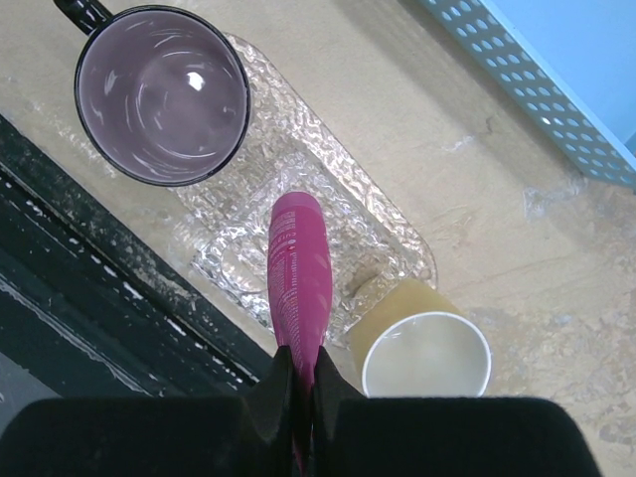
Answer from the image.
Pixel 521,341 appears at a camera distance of 0.387 m.
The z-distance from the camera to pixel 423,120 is 0.327 m.
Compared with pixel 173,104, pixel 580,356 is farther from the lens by 0.103 m.
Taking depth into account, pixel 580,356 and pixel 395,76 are 0.306 m apart.
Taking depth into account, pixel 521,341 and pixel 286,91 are 0.295 m apart.
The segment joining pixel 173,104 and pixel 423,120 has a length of 0.182 m.
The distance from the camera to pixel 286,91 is 0.310 m.
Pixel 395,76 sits 0.316 m from the camera.
